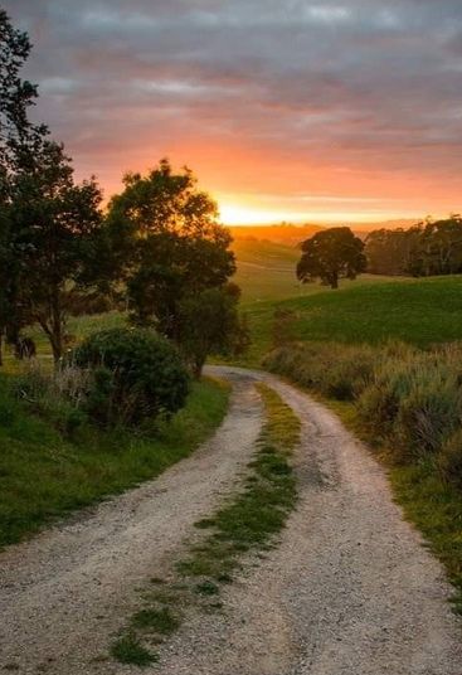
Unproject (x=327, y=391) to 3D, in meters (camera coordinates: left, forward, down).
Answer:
(-5.18, 33.54, 2.86)

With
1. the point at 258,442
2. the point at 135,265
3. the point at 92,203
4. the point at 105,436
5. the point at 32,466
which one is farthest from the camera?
the point at 135,265

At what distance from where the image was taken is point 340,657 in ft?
21.8

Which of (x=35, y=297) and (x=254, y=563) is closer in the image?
(x=254, y=563)

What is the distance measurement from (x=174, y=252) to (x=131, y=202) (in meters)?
4.19

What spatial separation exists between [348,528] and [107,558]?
4576mm

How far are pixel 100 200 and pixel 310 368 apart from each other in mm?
16976

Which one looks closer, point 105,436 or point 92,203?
point 105,436

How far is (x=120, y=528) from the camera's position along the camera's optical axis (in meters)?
10.8

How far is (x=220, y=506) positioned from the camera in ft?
39.5

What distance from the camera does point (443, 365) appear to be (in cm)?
1996

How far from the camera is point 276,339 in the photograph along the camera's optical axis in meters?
56.2

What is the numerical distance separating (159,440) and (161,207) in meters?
25.9

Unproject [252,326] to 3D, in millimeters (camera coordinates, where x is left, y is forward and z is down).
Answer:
(-2407, 70700, -1181)

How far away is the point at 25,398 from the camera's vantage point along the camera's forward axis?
16477 mm

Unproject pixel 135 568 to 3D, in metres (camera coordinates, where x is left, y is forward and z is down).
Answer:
(1.33, 8.77, 3.21)

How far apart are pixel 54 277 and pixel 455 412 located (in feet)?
70.1

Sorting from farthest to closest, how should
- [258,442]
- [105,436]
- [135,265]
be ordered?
[135,265]
[258,442]
[105,436]

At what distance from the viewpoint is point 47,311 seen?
3350 cm

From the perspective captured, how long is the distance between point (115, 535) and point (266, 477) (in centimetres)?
512

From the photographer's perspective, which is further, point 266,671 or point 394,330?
point 394,330

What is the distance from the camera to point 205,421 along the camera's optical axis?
24424mm

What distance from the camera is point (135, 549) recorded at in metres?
9.61
